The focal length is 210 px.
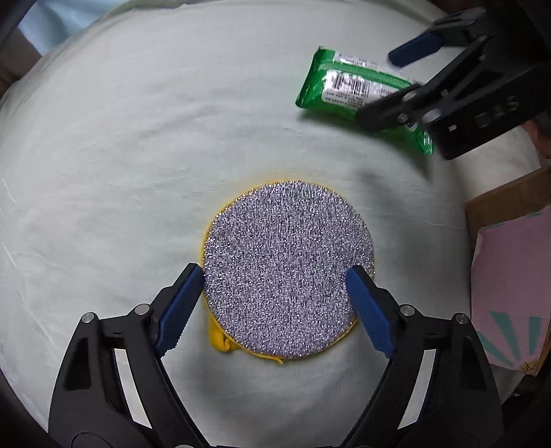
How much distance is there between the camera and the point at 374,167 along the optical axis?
14.0 cm

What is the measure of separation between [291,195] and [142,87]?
183 mm

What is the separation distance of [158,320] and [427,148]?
21.0 centimetres

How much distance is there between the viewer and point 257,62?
161 millimetres

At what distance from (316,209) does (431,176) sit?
0.390 ft

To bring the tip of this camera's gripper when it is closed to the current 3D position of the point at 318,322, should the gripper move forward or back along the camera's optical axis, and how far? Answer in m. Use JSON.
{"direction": "back", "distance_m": 0.025}

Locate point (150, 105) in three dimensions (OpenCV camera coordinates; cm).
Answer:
(-11.0, -9.8, 14.3)

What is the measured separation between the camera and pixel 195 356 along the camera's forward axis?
0.340ft

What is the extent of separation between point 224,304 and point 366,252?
0.088m

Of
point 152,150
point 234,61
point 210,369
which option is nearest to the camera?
point 210,369

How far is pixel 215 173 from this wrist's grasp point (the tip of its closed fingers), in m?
0.074

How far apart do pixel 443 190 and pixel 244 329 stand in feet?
0.626

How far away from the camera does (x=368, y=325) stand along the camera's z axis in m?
0.079

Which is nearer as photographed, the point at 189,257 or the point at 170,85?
the point at 189,257

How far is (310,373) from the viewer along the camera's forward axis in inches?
4.19

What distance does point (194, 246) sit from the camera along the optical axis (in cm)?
12.3

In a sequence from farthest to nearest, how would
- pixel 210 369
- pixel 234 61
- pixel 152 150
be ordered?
pixel 234 61
pixel 152 150
pixel 210 369

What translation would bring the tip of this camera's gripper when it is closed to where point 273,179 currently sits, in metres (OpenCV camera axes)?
(-0.001, -0.059, 0.002)

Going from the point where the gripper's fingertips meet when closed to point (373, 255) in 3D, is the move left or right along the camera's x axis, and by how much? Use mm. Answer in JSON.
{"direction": "right", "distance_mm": 61}

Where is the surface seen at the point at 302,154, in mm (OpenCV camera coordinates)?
(18, -43, 138)

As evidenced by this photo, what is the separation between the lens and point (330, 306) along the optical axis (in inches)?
4.24

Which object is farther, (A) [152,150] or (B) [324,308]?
(A) [152,150]

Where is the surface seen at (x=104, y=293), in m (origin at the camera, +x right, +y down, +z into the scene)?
(-0.124, 0.055, 0.108)

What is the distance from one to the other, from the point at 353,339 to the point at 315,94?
6.95 inches

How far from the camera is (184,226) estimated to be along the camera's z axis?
0.125 m

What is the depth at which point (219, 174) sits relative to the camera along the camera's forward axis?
13.2cm

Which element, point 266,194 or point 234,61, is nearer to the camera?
point 266,194
